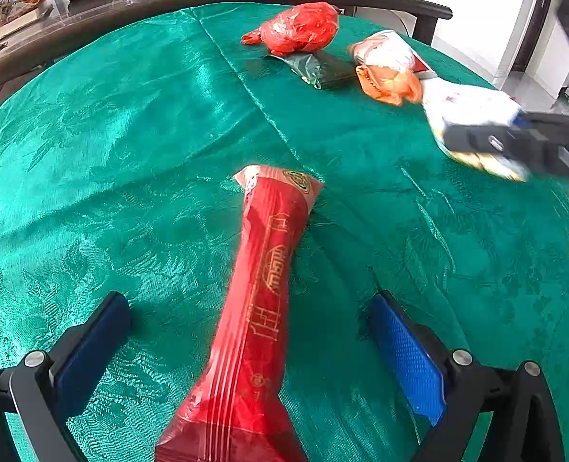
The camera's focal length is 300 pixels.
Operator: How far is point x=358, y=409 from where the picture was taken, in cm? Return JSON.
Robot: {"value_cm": 9.2}
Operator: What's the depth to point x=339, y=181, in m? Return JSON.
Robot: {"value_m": 0.152}
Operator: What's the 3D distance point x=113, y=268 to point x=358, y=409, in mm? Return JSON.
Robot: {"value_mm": 115}
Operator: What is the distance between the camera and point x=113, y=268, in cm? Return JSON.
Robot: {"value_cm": 11.2}
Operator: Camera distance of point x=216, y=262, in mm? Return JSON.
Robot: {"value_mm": 120}
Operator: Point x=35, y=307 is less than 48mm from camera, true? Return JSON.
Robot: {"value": false}
